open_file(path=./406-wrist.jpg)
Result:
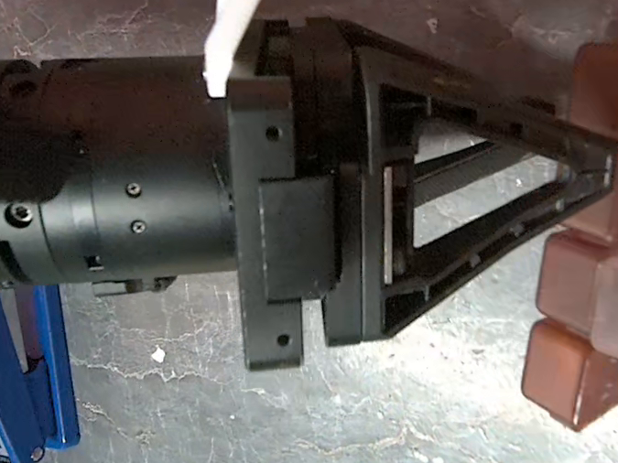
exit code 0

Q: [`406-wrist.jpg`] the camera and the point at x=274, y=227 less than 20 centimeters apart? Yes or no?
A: yes
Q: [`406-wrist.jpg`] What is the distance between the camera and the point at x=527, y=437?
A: 24.1 centimeters
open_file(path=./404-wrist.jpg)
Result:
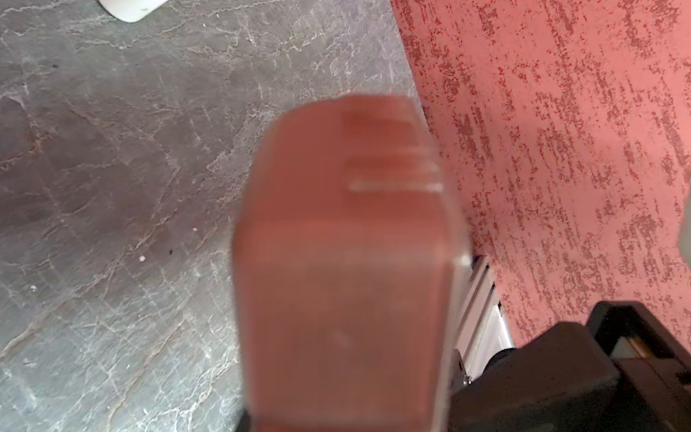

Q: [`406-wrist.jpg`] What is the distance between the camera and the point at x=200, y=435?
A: 34.2 centimeters
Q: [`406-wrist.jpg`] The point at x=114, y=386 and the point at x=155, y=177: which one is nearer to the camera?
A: the point at x=155, y=177
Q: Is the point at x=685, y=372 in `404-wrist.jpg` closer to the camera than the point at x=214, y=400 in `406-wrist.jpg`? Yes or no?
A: yes
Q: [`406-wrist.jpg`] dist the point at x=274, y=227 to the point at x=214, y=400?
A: 21.8 centimeters
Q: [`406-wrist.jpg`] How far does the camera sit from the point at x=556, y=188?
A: 16.2 centimeters
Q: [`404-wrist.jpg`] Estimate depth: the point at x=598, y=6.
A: 55.5 centimeters
